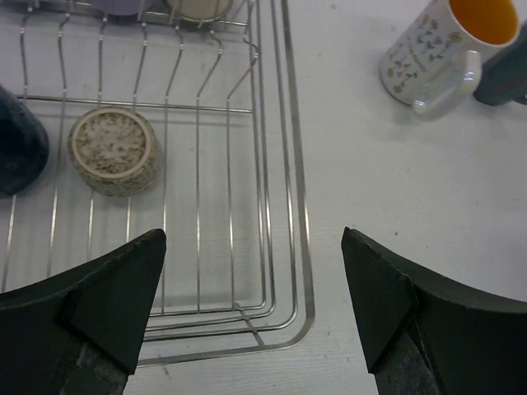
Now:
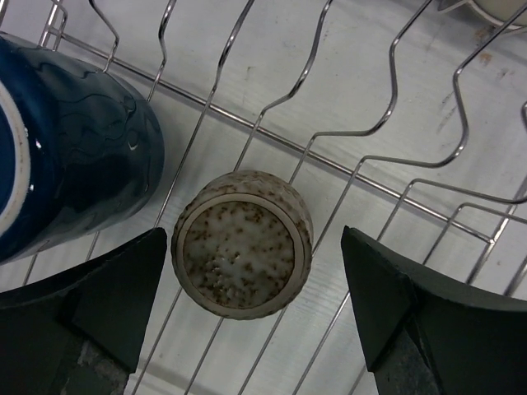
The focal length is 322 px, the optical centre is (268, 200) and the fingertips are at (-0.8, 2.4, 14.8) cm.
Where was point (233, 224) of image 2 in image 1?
[102, 129]
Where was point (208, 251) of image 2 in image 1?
[94, 149]
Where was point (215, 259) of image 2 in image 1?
[100, 153]
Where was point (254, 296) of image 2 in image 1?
[131, 162]
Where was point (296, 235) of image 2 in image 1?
[138, 120]
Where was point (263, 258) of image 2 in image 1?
[127, 141]
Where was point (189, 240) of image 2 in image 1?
[79, 146]
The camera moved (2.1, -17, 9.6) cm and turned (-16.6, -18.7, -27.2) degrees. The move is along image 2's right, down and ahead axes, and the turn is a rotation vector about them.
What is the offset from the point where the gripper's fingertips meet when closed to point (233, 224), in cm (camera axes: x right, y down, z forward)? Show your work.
In image 1: (102, 129)
Lens distortion: small
Without the rotation = (102, 129) rotated by (16.6, 18.7, 27.2) degrees = (277, -14)
Disparity in y = -14 - 224 = -238 px
Pixels from centre = -14 - 200 = -214 px
Depth = (focal length × move down - pixels from centre × move ahead) / disparity = (322 × (-17) - (-214) × 9.6) / (-238) = (-5474 - (-2054.4)) / (-238) = -3419.6 / (-238) = 14.4 cm
Right of the camera = (x - centre x) × depth / focal length = (233 - 268) × 14.4 / 322 = -1.6 cm
Down from the camera = (y - centre y) × depth / focal length = (224 - 200) × 14.4 / 322 = 1.1 cm
From the fingertips = (right, down, depth) - fingertips = (-1.6, 1.1, 14.4) - (-0.8, 2.4, 14.8) = (-0.8, -1.3, -0.4) cm
Would the fingertips close on that exact spot? maybe
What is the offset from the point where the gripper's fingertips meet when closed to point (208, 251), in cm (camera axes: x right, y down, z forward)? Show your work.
In image 1: (94, 149)
Lens distortion: small
Without the rotation = (94, 149) rotated by (16.6, 18.7, 27.2) degrees = (261, 5)
Disparity in y = 5 - 251 = -246 px
Pixels from centre = 5 - 200 = -195 px
Depth = (focal length × move down - pixels from centre × move ahead) / disparity = (322 × (-17) - (-195) × 9.6) / (-246) = (-5474 - (-1872)) / (-246) = -3602 / (-246) = 14.6 cm
Right of the camera = (x - centre x) × depth / focal length = (208 - 268) × 14.6 / 322 = -2.7 cm
Down from the camera = (y - centre y) × depth / focal length = (251 - 200) × 14.6 / 322 = 2.3 cm
From the fingertips = (right, down, depth) - fingertips = (-2.7, 2.3, 14.6) - (-0.8, 2.4, 14.8) = (-1.9, -0.1, -0.2) cm
Would the fingertips close on that exact spot? yes
